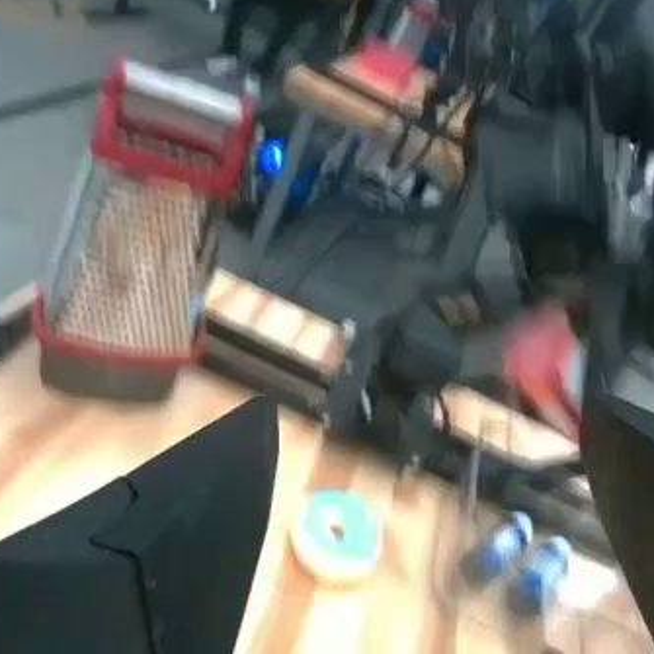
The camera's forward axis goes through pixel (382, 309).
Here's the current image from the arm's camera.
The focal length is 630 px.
Query: Estimate where the blue bottle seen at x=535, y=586 is relative to the camera in 3D, returning x, y, z in inches with axes x forward, y left, z up.
Result: (23.4, -5.7, -10.3)
Query: Where would the metal grater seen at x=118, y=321 be in the camera's coordinate system (x forward, y left, z up)? Give x, y, z in inches.
Result: (22.0, 9.2, -0.4)
